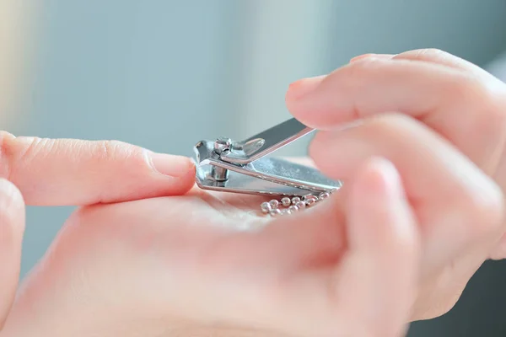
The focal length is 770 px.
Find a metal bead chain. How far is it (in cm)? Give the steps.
Location: (292, 204)
Opposite edges: (261, 210), (336, 189)
Size in the image = sqrt((336 - 261)^2 + (210 - 189)^2) = 78 px
Actual size: about 2.5 cm
Distance = focal length * actual size / size in the image = 770 * 2.5 / 78 = 24.7 cm
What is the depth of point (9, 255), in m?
0.202
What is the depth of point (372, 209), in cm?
16.2
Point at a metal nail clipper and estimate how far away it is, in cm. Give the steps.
Location: (258, 166)
Opposite edges: (197, 159), (339, 183)
Size in the image = sqrt((339 - 197)^2 + (183 - 159)^2) = 144 px
Actual size: about 4.6 cm
Distance = focal length * actual size / size in the image = 770 * 4.6 / 144 = 24.6 cm
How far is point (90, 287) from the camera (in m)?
0.219
